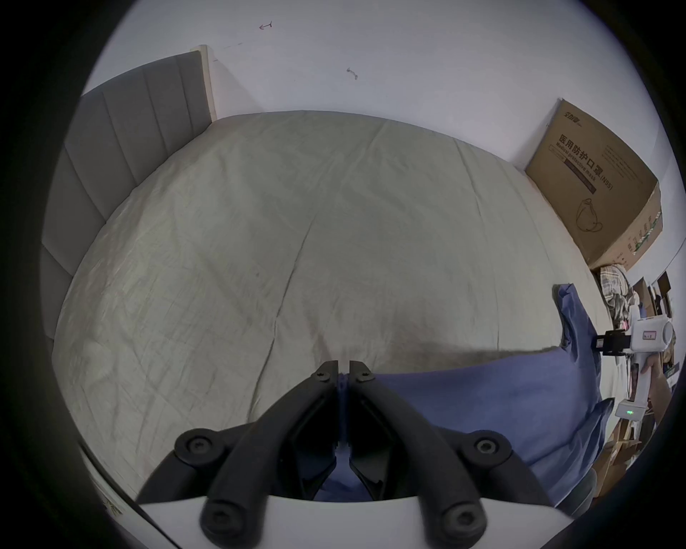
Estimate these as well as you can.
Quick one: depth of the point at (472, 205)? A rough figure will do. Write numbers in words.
Fourteen inches.
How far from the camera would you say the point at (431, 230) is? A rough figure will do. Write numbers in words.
Eleven inches.
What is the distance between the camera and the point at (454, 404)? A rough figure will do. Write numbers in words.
Six inches.
